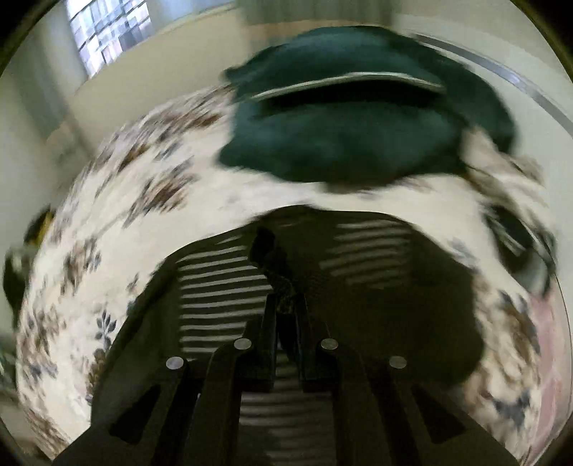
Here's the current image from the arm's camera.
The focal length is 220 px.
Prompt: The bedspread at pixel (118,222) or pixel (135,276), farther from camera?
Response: The bedspread at pixel (118,222), it's more distant.

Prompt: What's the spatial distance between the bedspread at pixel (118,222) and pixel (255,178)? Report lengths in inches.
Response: It's about 7.8 in.

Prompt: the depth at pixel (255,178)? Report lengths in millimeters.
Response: 238 mm.

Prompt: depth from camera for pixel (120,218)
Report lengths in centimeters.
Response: 24.0 cm from the camera.

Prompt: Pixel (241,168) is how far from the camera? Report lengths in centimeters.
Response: Roughly 25.1 cm from the viewpoint.

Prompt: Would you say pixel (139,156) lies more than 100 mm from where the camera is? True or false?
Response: true

